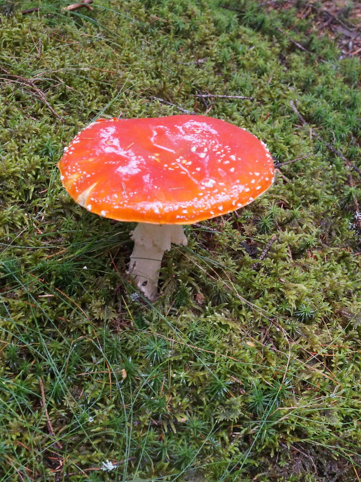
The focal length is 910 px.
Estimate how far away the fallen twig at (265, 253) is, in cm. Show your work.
Edge pixels: (276, 235), (253, 269)
Real size ~ 3.6 cm
Size in the image = sqrt((276 - 253)**2 + (269 - 235)**2) = 41 px
Distance from the camera = focal length * real size / size in the image = 910 * 3.6 / 41 = 79.9 cm
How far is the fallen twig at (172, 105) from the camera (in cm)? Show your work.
Edge pixels: (150, 96), (193, 114)
Real size ~ 5.0 cm
Size in the image = sqrt((193 - 150)**2 + (114 - 96)**2) = 47 px
Distance from the camera = focal length * real size / size in the image = 910 * 5.0 / 47 = 96.8 cm
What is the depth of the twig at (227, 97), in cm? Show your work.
Edge pixels: (194, 95), (253, 98)
Real size ~ 6.4 cm
Size in the image = sqrt((253 - 194)**2 + (98 - 95)**2) = 59 px
Distance from the camera = focal length * real size / size in the image = 910 * 6.4 / 59 = 98.7 cm
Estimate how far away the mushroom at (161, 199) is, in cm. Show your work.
Edge pixels: (130, 276), (265, 144)
Real size ~ 14.8 cm
Size in the image = sqrt((265 - 130)**2 + (276 - 144)**2) = 189 px
Distance from the camera = focal length * real size / size in the image = 910 * 14.8 / 189 = 71.3 cm
